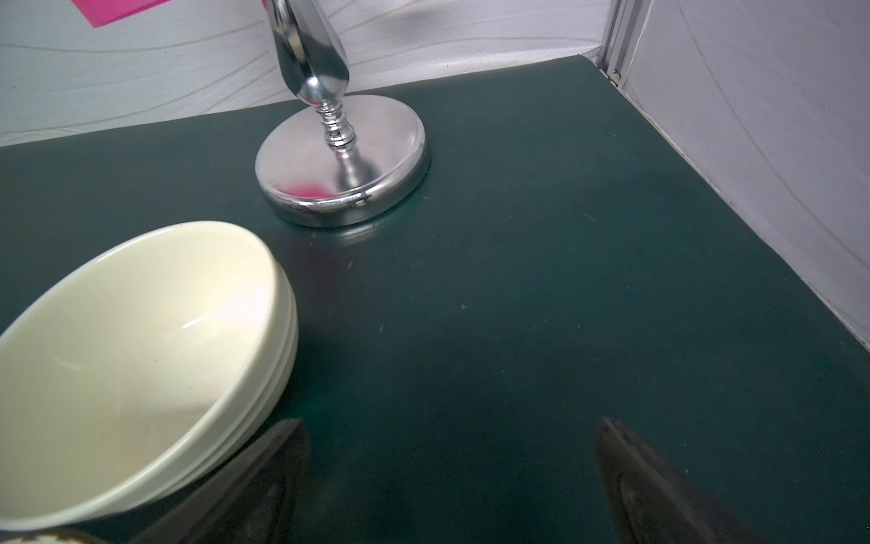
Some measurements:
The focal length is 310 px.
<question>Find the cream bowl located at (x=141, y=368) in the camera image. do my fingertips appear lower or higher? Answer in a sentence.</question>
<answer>The fingertips are lower in the camera image.</answer>
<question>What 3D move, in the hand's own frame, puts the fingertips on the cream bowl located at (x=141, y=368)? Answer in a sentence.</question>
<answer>The gripper should go 0.154 m left, 0.025 m down and 0.054 m forward.</answer>
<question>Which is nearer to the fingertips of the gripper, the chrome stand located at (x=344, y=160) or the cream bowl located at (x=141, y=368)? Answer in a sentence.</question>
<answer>It's the cream bowl.</answer>
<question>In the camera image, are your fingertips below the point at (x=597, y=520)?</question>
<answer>No.</answer>
